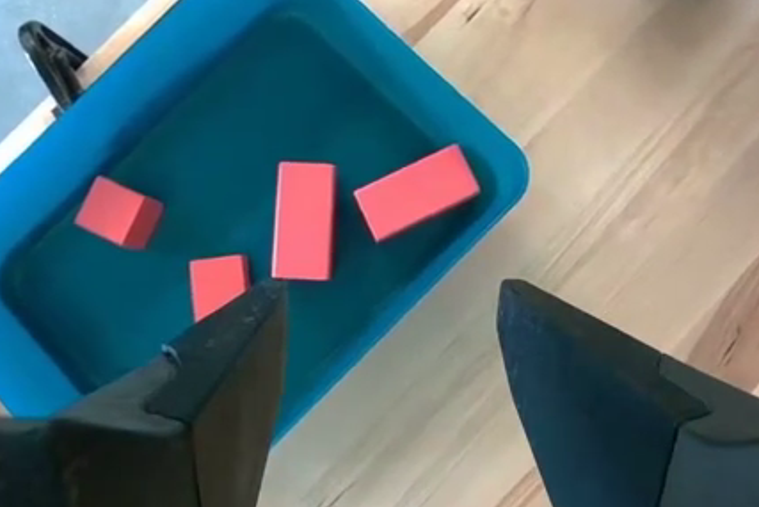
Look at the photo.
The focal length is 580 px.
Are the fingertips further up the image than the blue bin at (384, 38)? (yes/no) No.
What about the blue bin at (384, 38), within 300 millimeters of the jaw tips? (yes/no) Yes.
